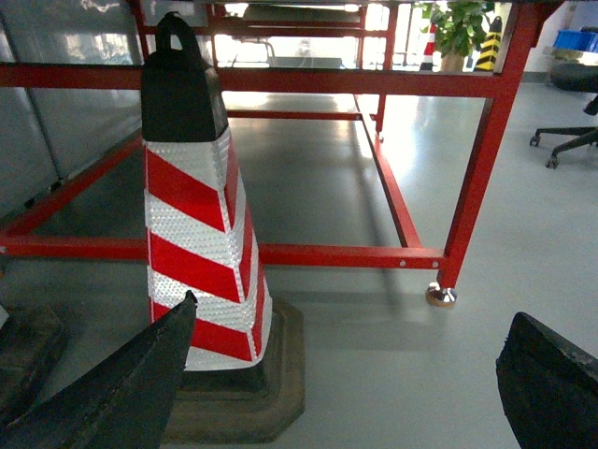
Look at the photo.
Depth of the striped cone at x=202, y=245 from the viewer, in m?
roughly 0.570 metres

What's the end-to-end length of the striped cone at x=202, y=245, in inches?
roughly 20.6 inches

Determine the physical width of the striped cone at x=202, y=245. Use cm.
roughly 16.1 centimetres

